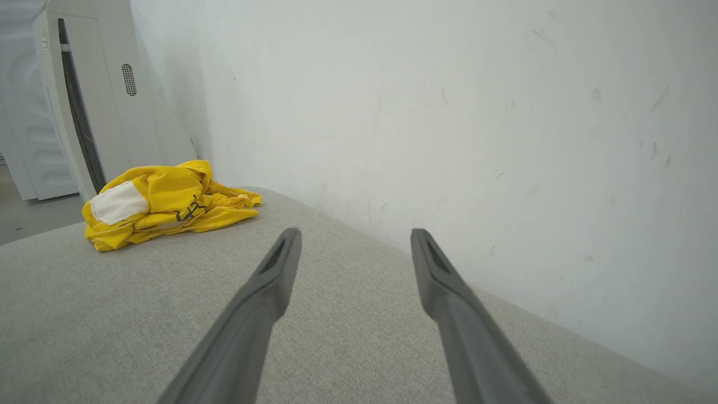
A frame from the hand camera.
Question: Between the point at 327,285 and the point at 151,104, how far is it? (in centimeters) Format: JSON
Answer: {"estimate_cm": 93.0}

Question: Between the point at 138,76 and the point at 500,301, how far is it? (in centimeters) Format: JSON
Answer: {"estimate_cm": 106.7}

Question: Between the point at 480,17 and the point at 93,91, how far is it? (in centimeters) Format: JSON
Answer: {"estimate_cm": 95.6}

